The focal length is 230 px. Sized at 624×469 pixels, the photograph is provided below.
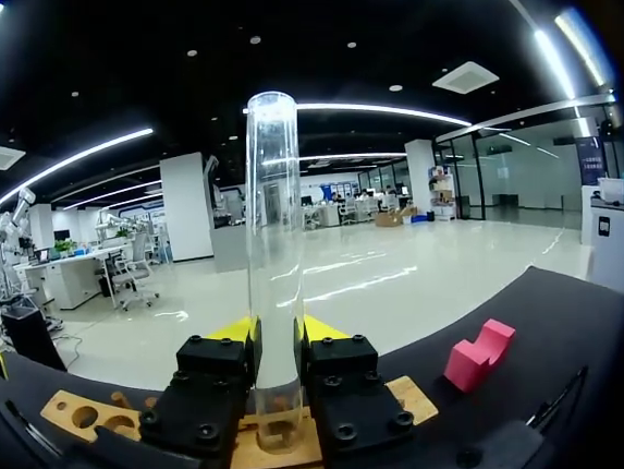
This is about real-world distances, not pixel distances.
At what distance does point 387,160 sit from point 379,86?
275.2 cm

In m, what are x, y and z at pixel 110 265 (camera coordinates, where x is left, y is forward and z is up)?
(2.739, 2.243, -0.439)

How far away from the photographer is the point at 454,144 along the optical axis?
5.03 m

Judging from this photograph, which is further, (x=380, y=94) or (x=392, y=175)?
(x=392, y=175)

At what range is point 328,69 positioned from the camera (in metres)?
2.97

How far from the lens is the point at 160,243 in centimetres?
431.0

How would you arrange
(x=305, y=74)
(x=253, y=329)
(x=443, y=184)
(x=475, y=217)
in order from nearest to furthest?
1. (x=253, y=329)
2. (x=305, y=74)
3. (x=475, y=217)
4. (x=443, y=184)

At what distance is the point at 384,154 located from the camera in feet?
18.84

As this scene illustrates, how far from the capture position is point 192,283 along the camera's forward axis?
10.001 feet

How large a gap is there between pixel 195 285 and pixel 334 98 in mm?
4002

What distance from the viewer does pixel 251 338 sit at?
8.7 cm

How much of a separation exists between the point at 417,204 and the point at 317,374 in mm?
6753

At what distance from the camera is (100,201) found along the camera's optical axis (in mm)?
4344

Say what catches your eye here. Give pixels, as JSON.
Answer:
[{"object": "holed wooden rack", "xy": [82, 413]}, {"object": "pink block", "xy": [478, 355]}, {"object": "clear glass test tube", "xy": [273, 231]}]

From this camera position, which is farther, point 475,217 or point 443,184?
point 443,184

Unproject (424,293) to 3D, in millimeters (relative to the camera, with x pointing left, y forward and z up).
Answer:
(-1146, 2080, -589)

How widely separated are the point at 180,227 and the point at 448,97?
644.8cm

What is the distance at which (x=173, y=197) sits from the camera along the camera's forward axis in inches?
169.99
